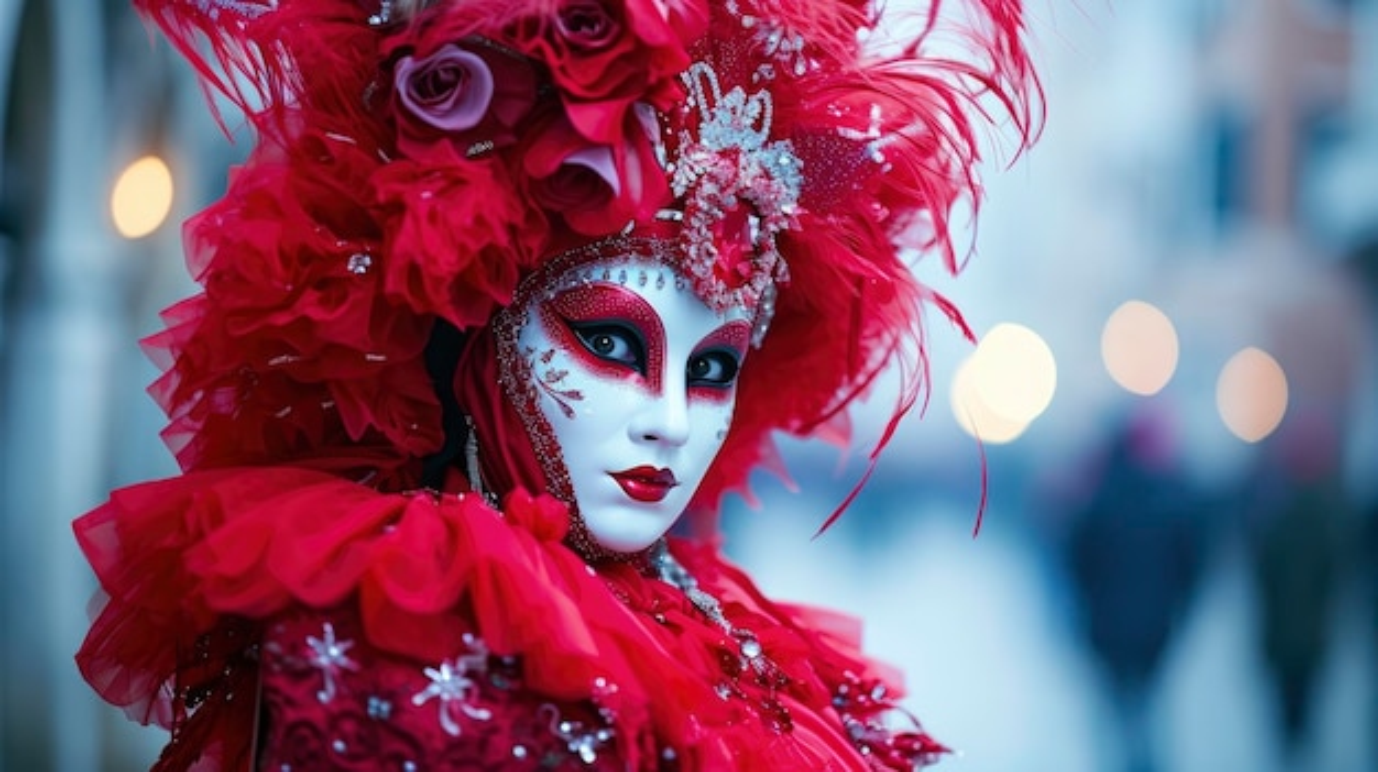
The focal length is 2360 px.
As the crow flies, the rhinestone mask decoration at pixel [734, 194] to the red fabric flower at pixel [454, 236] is 0.2 meters.
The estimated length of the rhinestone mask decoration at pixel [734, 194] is 0.2 meters.
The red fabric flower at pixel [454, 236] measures 0.1 meters across.
